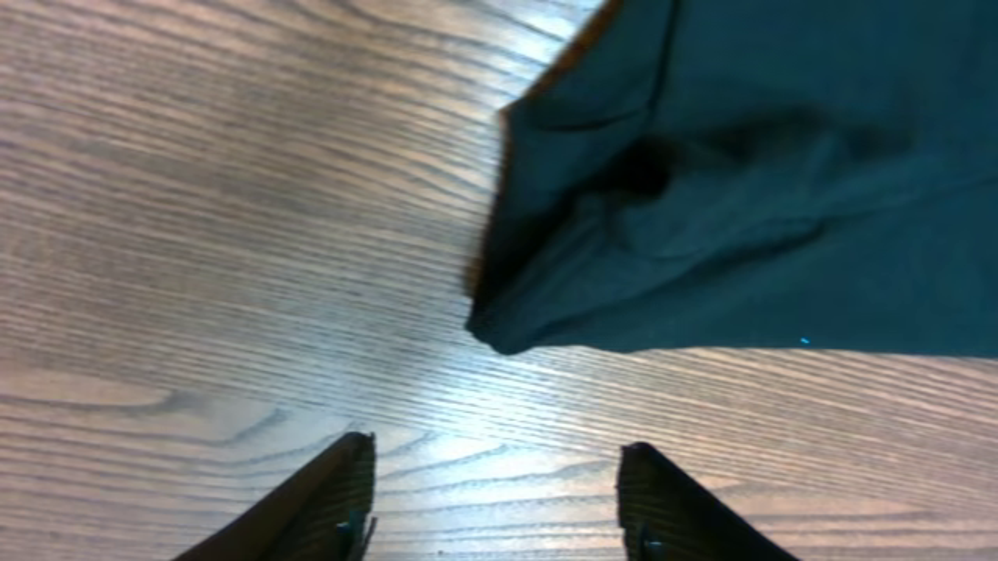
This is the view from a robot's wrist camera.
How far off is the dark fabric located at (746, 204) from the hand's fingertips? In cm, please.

12.4cm

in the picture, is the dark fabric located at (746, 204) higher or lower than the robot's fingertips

higher

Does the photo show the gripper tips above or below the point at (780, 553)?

above

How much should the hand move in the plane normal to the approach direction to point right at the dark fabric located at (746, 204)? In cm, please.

8.2cm to the right; 2.2cm up

